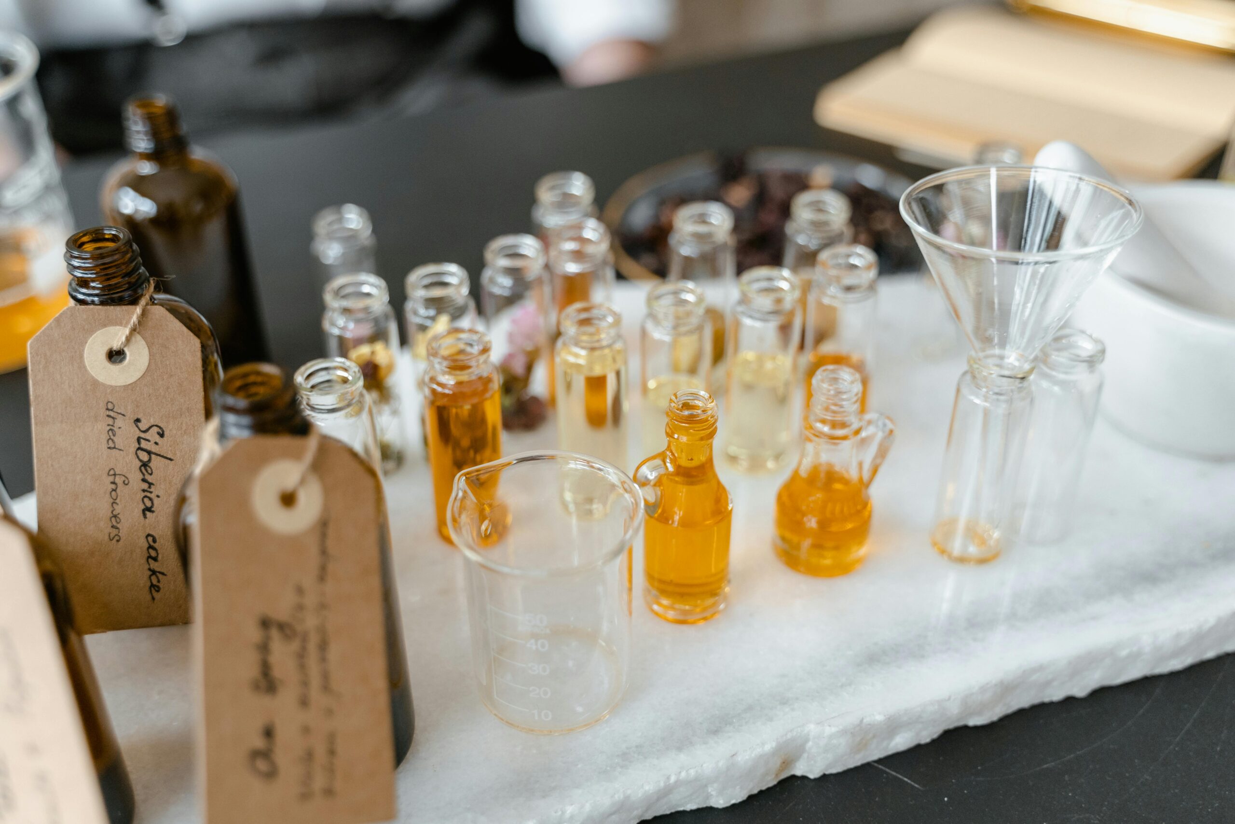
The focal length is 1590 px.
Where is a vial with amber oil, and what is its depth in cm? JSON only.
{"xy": [687, 515], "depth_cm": 39.7}
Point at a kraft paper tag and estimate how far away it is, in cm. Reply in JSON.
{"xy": [116, 460], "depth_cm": 37.2}
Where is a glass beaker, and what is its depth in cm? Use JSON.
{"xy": [546, 587], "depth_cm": 38.6}
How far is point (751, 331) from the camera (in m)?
0.468
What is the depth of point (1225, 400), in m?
0.445
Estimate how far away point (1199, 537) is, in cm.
44.0
